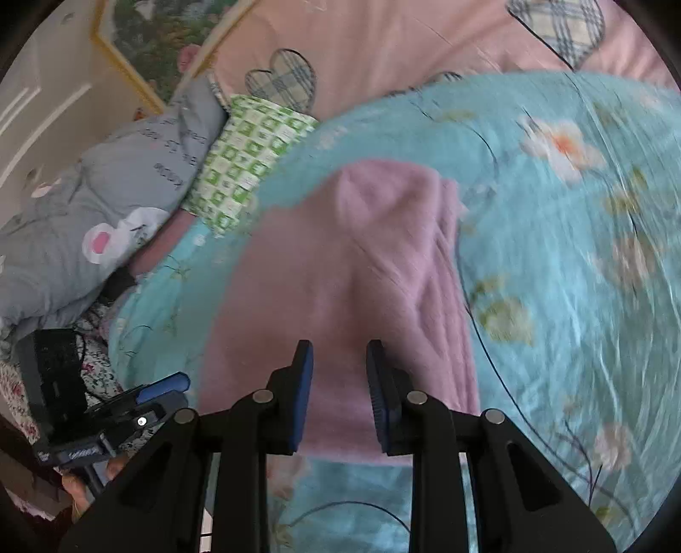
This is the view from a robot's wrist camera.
[request] Compute the depth of point (x=443, y=497) in camera coordinates. Reply in plain English.
[reply] That's 4 centimeters.
[request] From where this photo was taken, how far away is point (x=390, y=92)? Reply in plain English.
[reply] I'd estimate 38 centimeters.
[request] Ranking point (x=308, y=299) and point (x=286, y=420) by distance from the camera, which comes out farther? Reply in plain English.
[reply] Point (x=308, y=299) is further.
[request] Which one is more distant from the lens: point (x=339, y=240) or point (x=343, y=456)? Reply in plain English.
[reply] Point (x=339, y=240) is farther.
[request] Report the point-to-point distance between point (x=308, y=299) and point (x=390, y=92). Reply in plain English.
[reply] It comes to 43 centimeters.
[request] Can you tell how far point (x=182, y=181) is from the camera? Reply in plain English.
[reply] 50 centimeters or so.
[request] In three-dimensional space, how far apart are point (x=286, y=420) and point (x=343, y=456)? Reply in plain English.
[reply] About 8 centimeters, straight-line.
